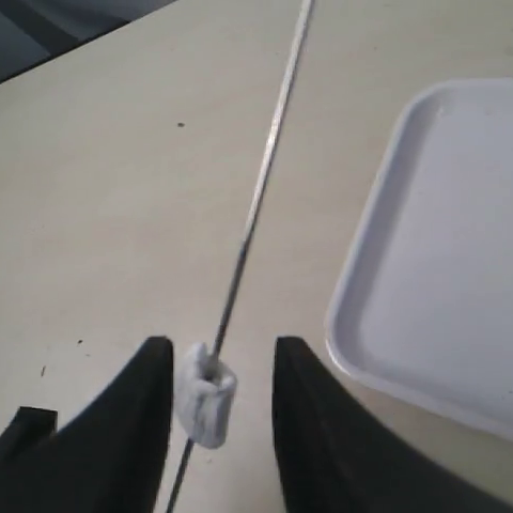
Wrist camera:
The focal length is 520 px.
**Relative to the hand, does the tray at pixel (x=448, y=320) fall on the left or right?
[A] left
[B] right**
[B] right

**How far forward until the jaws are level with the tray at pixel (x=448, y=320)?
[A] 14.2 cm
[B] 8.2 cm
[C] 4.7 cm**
[A] 14.2 cm

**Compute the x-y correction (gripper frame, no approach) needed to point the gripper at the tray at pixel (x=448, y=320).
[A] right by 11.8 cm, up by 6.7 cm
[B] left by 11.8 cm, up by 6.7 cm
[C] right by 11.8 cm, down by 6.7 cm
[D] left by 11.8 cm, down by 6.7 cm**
[C] right by 11.8 cm, down by 6.7 cm

